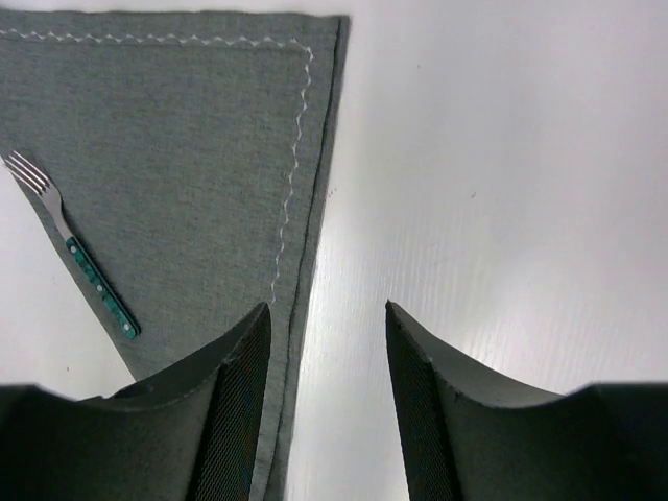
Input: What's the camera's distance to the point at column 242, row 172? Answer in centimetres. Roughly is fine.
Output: 34 centimetres
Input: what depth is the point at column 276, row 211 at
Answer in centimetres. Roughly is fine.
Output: 33 centimetres
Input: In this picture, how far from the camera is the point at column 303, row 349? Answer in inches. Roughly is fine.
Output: 13 inches
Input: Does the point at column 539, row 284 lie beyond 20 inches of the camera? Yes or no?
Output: no
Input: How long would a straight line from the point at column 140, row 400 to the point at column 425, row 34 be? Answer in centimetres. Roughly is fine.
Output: 30 centimetres
